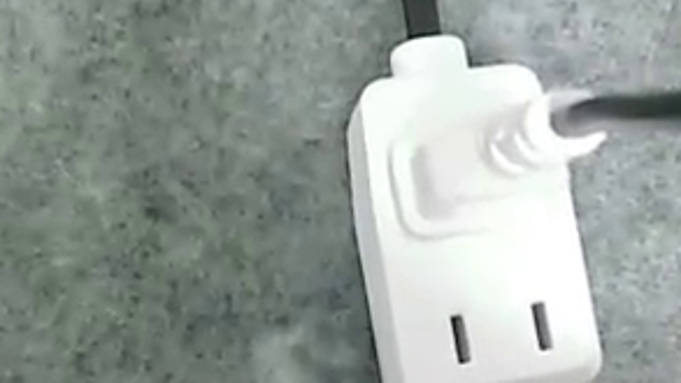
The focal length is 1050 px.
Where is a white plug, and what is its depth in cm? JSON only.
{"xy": [466, 217], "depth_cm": 14.5}
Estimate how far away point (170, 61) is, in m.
0.170
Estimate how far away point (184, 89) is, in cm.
16.9
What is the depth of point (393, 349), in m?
0.150
